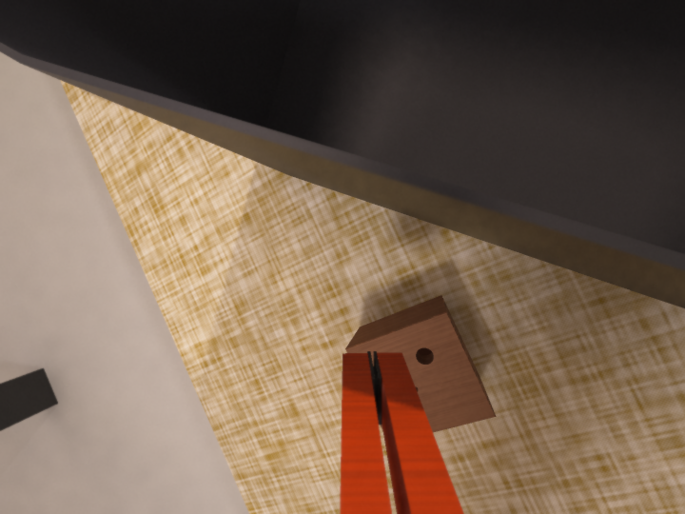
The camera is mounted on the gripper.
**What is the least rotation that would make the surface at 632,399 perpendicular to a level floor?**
90 deg

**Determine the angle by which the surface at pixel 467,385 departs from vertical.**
90 deg

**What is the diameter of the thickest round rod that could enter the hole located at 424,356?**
1.0 cm

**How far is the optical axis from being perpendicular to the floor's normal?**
74 deg

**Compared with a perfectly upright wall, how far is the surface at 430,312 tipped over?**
1 deg

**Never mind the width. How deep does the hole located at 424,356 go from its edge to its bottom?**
1.3 cm

